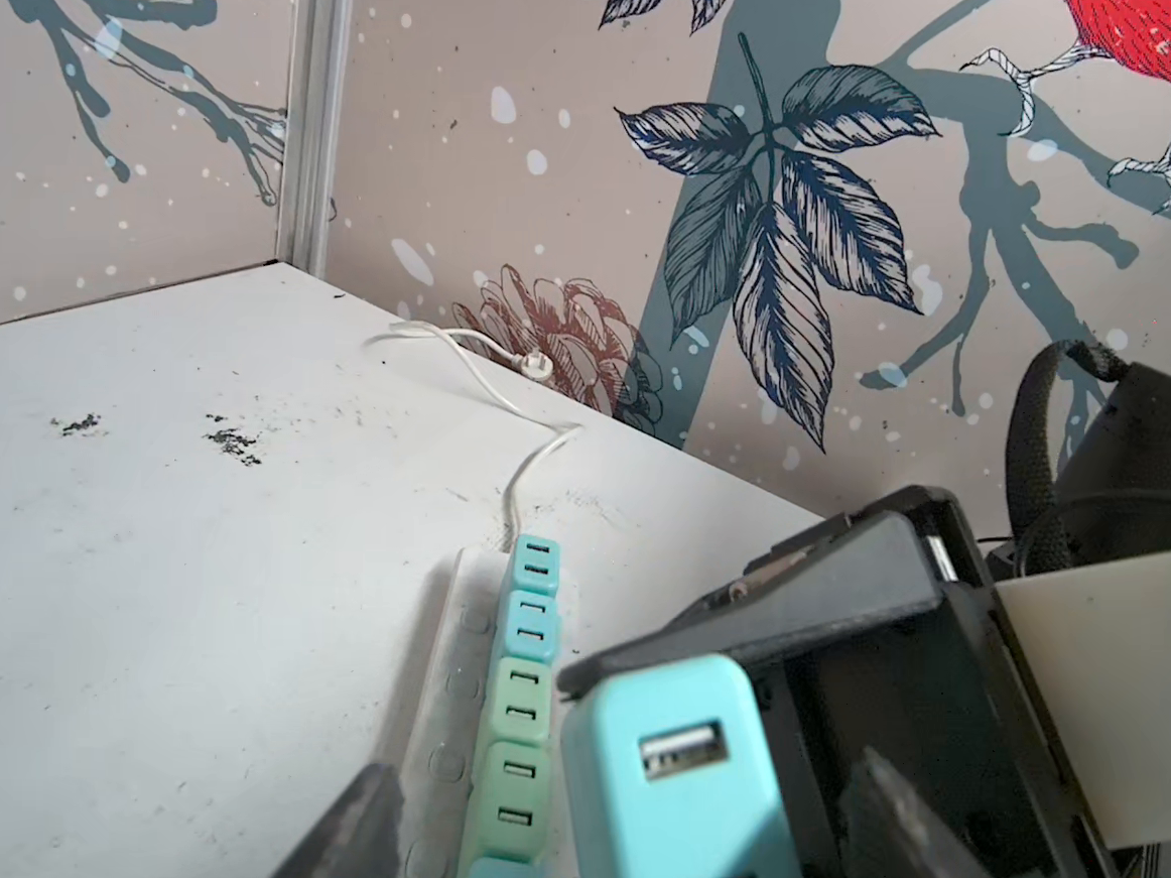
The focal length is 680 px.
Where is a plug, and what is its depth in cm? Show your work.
Position in the image: (690, 838)
Opposite edges: (580, 872), (788, 822)
Apparent size = √((788 - 580)² + (872 - 822)²) = 214 px
True size ≈ 2.9 cm
Distance = focal length · true size / apparent size = 680 · 2.9 / 214 = 9.2 cm
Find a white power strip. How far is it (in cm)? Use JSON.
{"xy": [454, 650], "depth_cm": 35.9}
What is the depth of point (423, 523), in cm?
48.1
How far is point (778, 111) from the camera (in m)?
0.607
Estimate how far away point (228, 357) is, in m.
0.583
